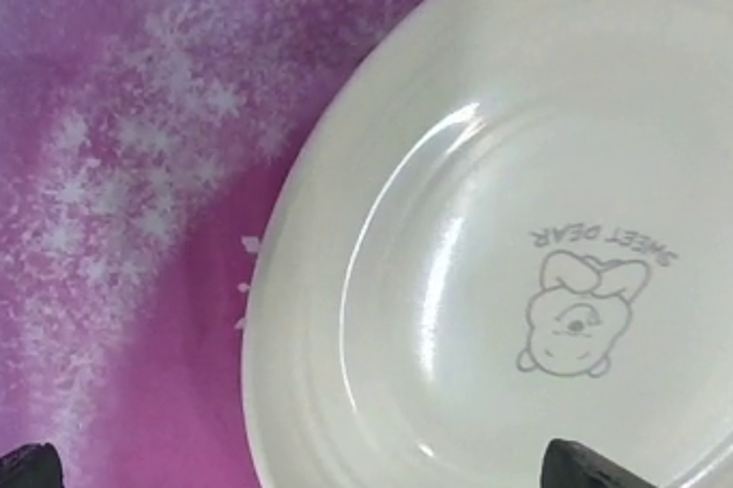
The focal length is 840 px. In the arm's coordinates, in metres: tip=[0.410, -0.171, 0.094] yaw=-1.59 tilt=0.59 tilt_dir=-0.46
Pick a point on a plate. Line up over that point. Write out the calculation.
Plate: at (626, 248)
Where the gripper would land: (248, 381)
Gap right in the picture: about 0.107 m
Gap up in the picture: about 0.019 m
Picture right, in the arm's axes = (cos(yaw), sin(yaw)) = (cos(-1.59), sin(-1.59)) = (-0.019, -1.000)
Picture up, in the arm's axes = (-sin(yaw), cos(yaw)) = (1.000, -0.019)
Move = gap right * picture right + gap up * picture up = 0.107 * (-0.019, -1.000) + 0.019 * (1.000, -0.019) = (0.017, -0.107) m
Goal = tip + move = (0.410, -0.171) + (0.017, -0.107) = (0.427, -0.278) m
Length of the move = sqrt(0.017^2 + (-0.107)^2) = 0.108 m
Lined up already (within 0.02 m)? 0.108 >= 0.02, so no
